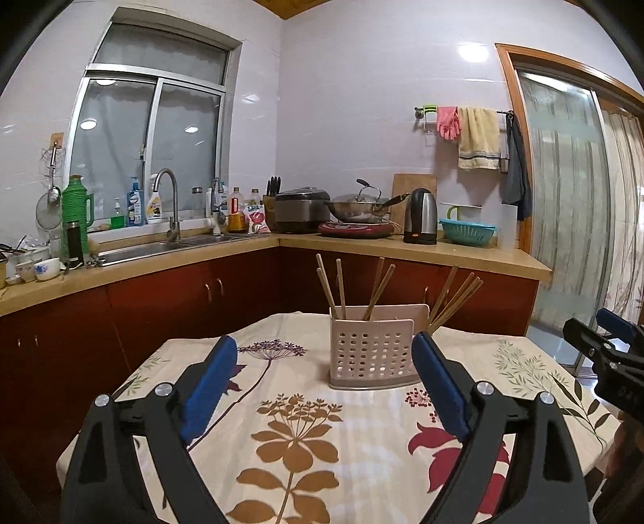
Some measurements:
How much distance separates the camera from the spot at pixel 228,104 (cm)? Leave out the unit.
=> 137.0
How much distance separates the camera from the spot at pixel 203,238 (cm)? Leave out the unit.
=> 110.9
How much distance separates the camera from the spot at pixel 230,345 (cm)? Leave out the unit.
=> 10.8
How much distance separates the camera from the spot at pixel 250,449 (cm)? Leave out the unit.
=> 27.6
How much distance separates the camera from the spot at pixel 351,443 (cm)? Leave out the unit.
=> 29.8
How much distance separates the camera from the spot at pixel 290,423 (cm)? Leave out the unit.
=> 33.8
